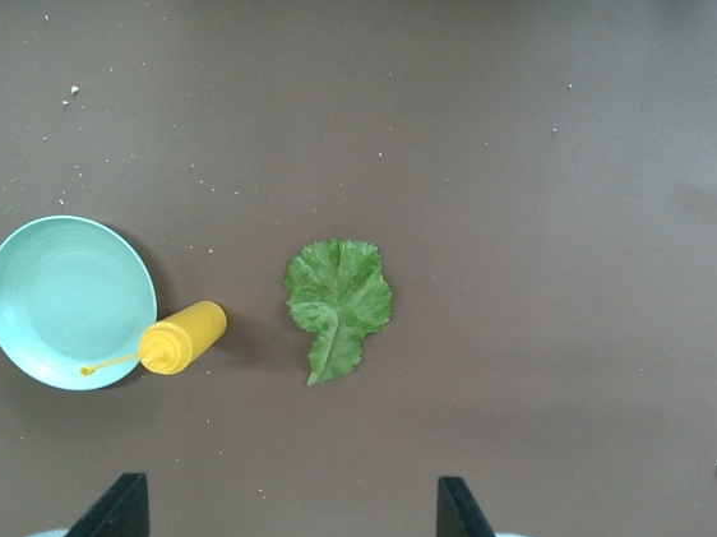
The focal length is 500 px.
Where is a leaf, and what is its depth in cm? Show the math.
Position in the image: (337, 304)
Endpoints: (323, 241), (357, 365)
Size in pixels = √((357 − 323)² + (365 − 241)²) = 129 px
Real size ≈ 14.6 cm
Distance = focal length × real size / size in pixels = 500 × 14.6 / 129 = 56.6 cm
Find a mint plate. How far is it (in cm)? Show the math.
Position in the image: (65, 300)
Endpoints: (36, 379), (101, 225)
Size in pixels = √((101 − 36)² + (379 − 225)²) = 167 px
Real size ≈ 19.6 cm
Distance = focal length × real size / size in pixels = 500 × 19.6 / 167 = 58.7 cm
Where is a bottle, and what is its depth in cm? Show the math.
Position in the image: (181, 338)
Endpoints: (171, 315), (193, 359)
Size in pixels = √((193 − 171)² + (359 − 315)²) = 49 px
Real size ≈ 4.5 cm
Distance = focal length × real size / size in pixels = 500 × 4.5 / 49 = 45.9 cm
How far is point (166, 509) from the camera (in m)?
0.613
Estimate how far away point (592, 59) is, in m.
0.510
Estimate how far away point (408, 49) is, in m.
0.516
